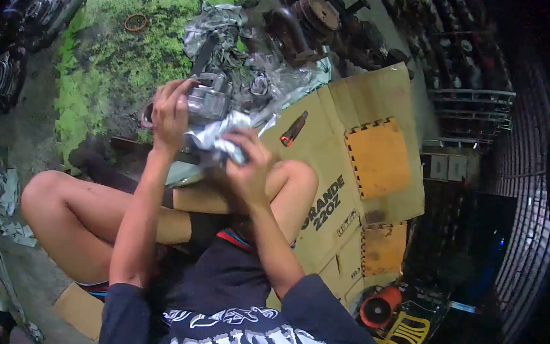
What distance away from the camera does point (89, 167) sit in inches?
12.47

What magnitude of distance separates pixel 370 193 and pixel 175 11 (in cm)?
113.7

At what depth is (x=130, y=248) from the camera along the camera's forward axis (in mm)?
242

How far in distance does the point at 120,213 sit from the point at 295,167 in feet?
1.427

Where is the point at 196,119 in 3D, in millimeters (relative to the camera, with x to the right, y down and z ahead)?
(-136, -93, 322)

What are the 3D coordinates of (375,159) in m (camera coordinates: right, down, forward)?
(0.493, -0.062, 0.890)

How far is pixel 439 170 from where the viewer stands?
1.727 meters

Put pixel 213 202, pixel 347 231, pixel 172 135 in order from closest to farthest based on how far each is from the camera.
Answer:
pixel 172 135 → pixel 213 202 → pixel 347 231

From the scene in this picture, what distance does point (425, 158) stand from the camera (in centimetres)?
182.7

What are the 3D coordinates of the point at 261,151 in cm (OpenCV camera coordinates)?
(-2.2, -3.3, 33.1)

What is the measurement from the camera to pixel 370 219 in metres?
1.030

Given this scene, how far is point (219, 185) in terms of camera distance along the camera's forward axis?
0.501 meters

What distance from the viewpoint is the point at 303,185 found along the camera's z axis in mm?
534

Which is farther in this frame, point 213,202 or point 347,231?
point 347,231

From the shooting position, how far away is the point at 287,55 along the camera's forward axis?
577 mm

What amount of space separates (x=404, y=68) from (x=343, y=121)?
0.389 metres

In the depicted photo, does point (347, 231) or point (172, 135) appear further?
point (347, 231)

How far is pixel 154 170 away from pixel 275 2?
76.0 centimetres

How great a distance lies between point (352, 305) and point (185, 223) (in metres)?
1.446

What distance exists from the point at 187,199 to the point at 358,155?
0.777 metres

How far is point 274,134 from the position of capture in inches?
24.72

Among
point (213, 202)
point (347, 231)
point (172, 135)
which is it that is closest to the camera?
point (172, 135)
